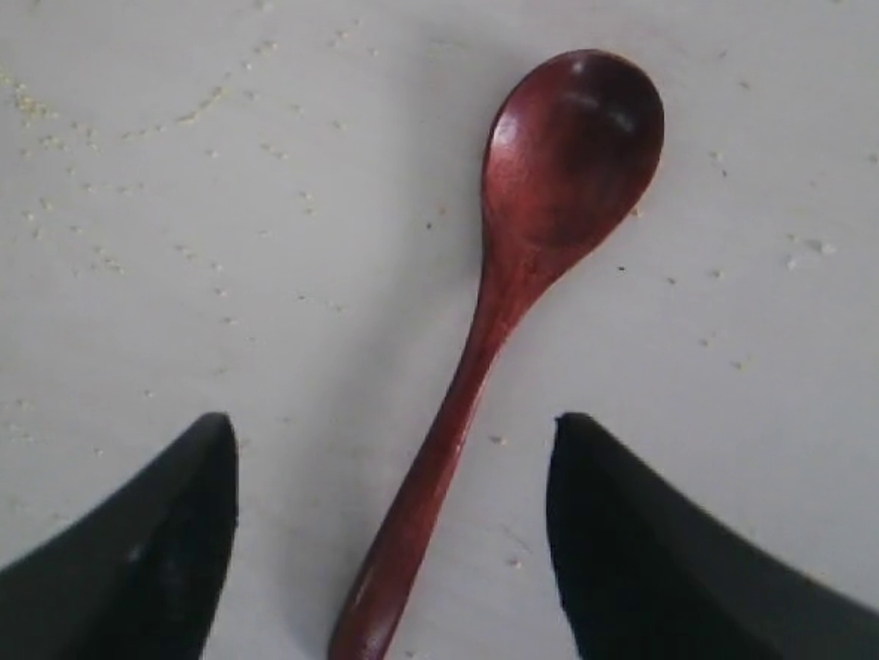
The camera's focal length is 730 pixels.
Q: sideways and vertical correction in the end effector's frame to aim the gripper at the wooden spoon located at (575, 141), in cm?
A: The sideways and vertical offset from the gripper's axis to the wooden spoon located at (575, 141) is 4.7 centimeters to the right and 3.7 centimeters up.
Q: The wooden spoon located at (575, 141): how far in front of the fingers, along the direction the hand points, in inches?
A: The forward offset of the wooden spoon located at (575, 141) from the gripper's fingertips along the approach axis is 3.4 inches.
